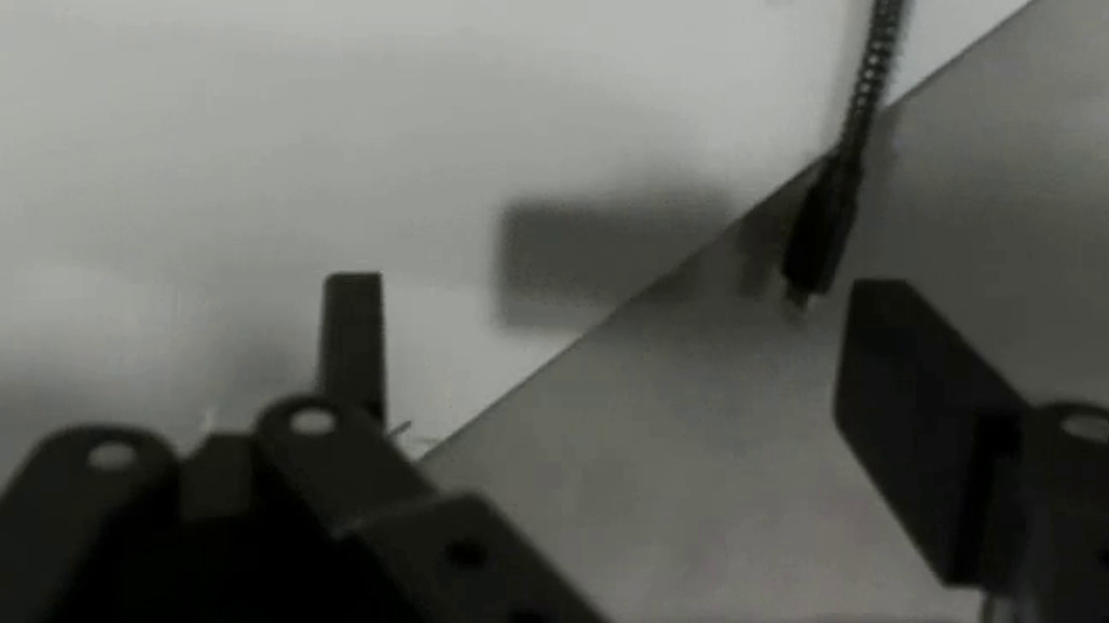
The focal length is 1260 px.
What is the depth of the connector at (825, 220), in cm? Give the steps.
True size ≈ 2.3 cm
Opposite edges: (794, 301), (849, 159)
Size in pixels = √((849 − 794)² + (301 − 159)²) = 152 px
Distance from the camera = focal length × true size / size in pixels = 1260 × 2.3 / 152 = 19.1 cm
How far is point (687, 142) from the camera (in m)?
0.188
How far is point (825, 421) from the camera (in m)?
0.198
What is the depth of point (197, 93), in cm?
19.1
